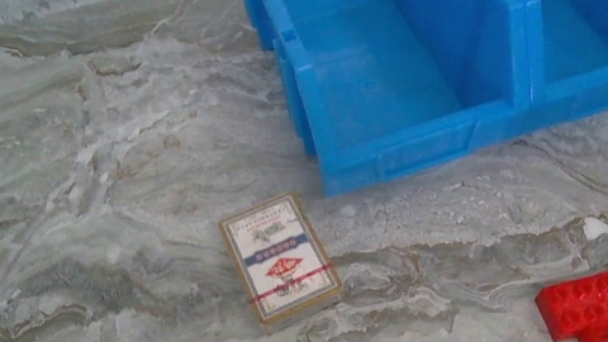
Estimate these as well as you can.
Operator: If you use the small printed card as a reference, is the blue tray at <427, 51> on the left or the right in the photo?
Robot: Right
Operator: Does the small printed card have a width larger than 30 mm? Answer yes or no.
Robot: Yes
Operator: The small printed card is the goal: which vertical direction on screen gets the blue tray at <427, 51> there?
Robot: Down
